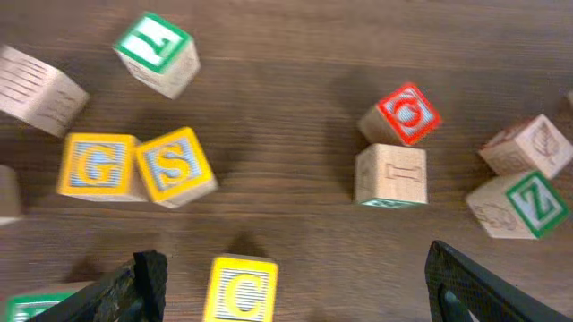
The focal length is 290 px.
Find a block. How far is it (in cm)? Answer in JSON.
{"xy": [42, 97], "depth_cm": 14.7}
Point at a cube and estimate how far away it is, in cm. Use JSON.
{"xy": [390, 165], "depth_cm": 15.8}
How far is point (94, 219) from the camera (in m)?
0.163
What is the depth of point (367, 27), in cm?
21.8
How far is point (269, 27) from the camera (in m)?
0.208
